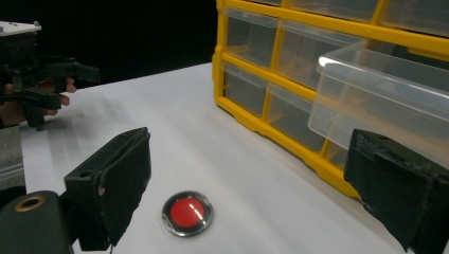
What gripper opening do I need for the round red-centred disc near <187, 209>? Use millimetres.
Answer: 40
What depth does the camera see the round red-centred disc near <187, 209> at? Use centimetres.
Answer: 28.5
